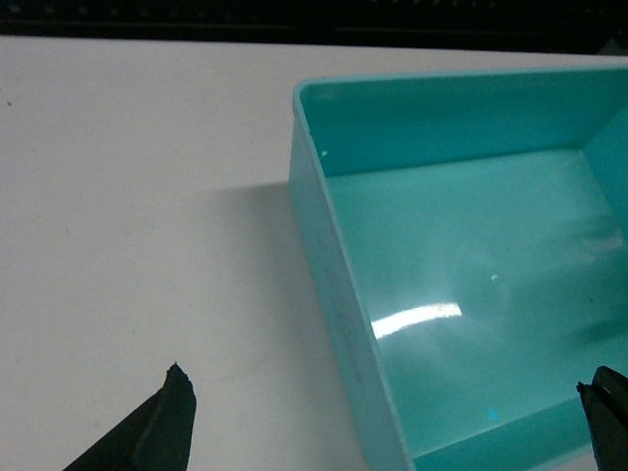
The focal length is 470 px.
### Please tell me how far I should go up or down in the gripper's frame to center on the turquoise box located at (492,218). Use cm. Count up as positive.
-8.4

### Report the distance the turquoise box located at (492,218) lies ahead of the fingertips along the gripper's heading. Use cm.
30.1

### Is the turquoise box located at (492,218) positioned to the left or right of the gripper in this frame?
right

